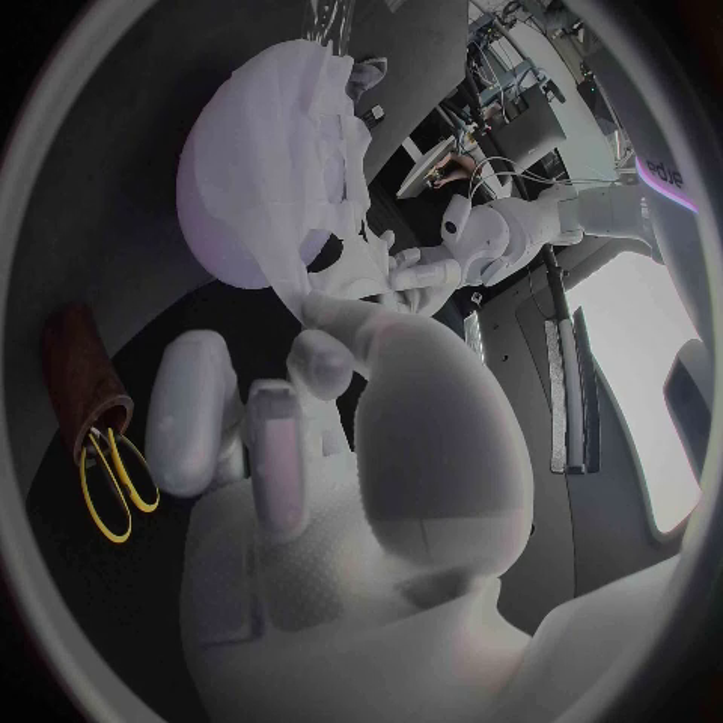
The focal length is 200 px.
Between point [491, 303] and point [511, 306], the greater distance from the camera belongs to point [491, 303].
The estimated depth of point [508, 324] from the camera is 210 cm.
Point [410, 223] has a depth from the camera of 242 cm.
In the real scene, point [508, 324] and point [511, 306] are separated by 30 cm, point to point.
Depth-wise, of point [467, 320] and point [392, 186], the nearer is point [392, 186].
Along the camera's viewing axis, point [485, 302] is 269 cm out.
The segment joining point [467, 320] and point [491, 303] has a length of 44 cm.
